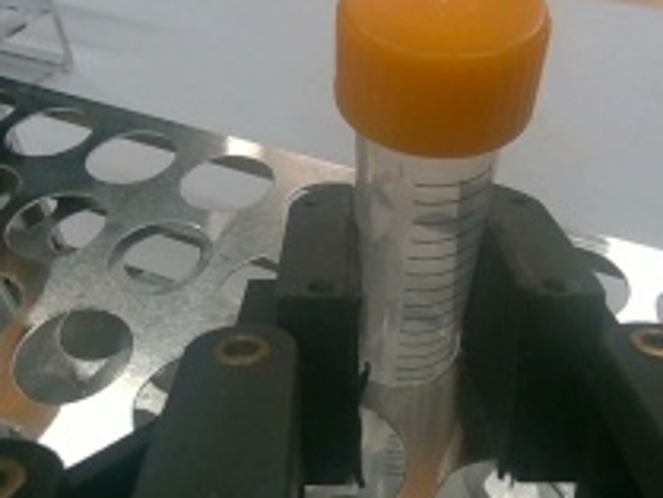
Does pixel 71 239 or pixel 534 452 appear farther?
pixel 71 239

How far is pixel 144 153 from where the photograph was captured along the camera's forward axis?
0.15 metres

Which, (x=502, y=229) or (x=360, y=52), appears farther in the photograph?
(x=502, y=229)

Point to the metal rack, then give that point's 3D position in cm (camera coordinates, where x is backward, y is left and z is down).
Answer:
(169,179), at (-14.2, 3.3, -1.4)

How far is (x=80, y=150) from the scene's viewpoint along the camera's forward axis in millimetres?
150

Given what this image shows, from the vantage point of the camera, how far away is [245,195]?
0.465ft

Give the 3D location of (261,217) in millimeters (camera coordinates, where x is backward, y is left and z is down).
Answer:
(-132, 13, -6)

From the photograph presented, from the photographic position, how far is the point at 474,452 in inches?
3.25

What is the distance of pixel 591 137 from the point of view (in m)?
0.27

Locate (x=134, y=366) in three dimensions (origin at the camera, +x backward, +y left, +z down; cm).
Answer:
(-9.7, 2.7, 1.6)

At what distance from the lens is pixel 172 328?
0.362ft

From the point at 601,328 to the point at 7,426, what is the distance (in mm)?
75

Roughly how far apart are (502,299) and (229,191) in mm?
78

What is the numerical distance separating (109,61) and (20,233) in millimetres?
214

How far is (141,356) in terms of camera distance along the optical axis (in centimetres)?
9.8

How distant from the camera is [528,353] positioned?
7.5 centimetres

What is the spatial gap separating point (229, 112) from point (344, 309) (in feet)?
0.76

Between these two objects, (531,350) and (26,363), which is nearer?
(531,350)
